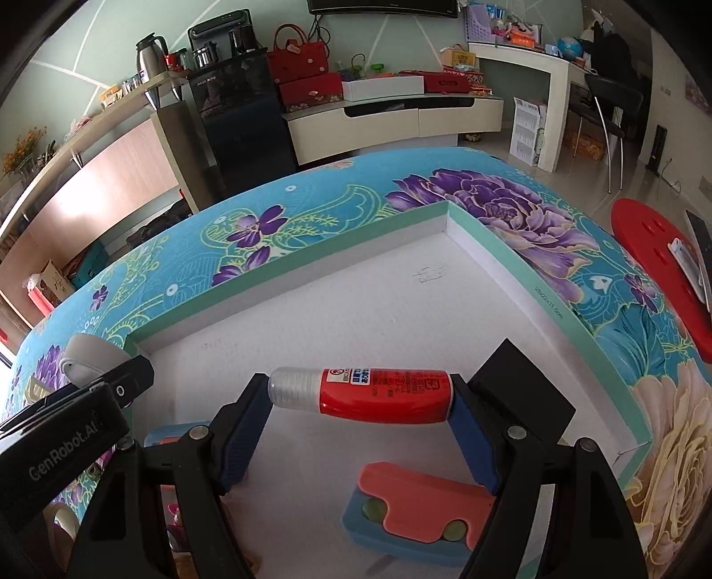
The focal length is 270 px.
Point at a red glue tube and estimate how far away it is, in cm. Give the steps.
Position in the image: (364, 394)
Opposite edges: (360, 421), (361, 368)
Span in pixels = sqrt((361 - 360)**2 + (421 - 368)**2) = 53 px
Physical span ~ 2.1 cm
Depth = focal length * physical span / span in pixels = 270 * 2.1 / 53 = 10.7 cm
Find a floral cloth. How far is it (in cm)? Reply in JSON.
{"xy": [204, 254], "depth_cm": 24.5}
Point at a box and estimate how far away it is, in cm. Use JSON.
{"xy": [367, 89], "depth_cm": 96.7}
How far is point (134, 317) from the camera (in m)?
0.210
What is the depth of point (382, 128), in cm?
108.8
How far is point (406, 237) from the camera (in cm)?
20.6
